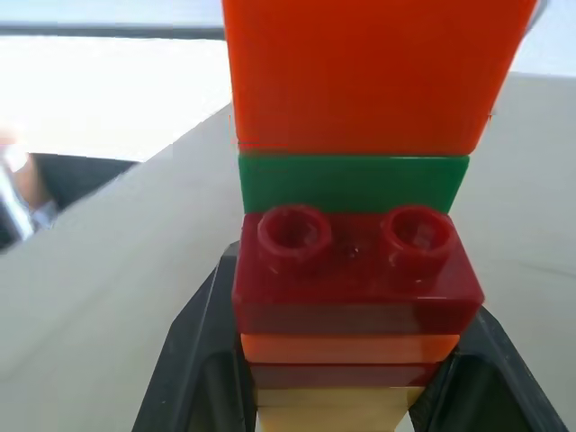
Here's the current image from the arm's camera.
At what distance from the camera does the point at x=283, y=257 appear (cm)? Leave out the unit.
5.4
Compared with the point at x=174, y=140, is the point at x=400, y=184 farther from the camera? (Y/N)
N.
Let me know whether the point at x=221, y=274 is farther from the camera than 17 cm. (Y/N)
N.
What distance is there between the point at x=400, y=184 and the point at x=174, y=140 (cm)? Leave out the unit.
36.9
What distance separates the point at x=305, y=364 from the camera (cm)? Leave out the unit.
6.0
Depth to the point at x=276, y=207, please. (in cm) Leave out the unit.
5.9
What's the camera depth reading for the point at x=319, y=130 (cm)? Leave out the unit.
5.5
